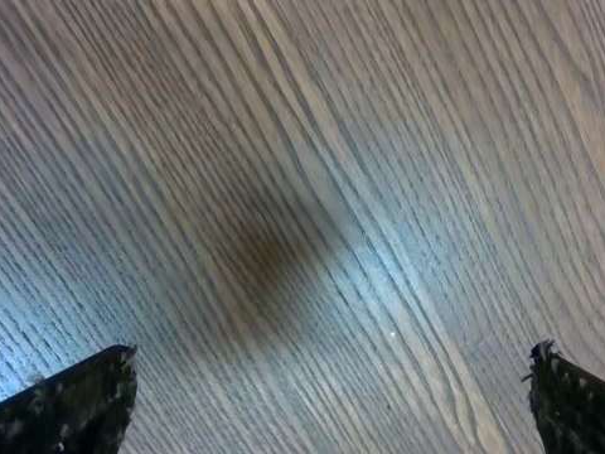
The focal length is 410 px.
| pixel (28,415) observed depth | 6.7 cm |
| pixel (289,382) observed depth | 17.4 cm |
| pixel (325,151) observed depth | 16.8 cm |
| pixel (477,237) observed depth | 18.4 cm |
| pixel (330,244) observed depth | 17.2 cm |
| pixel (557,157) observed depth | 18.8 cm |
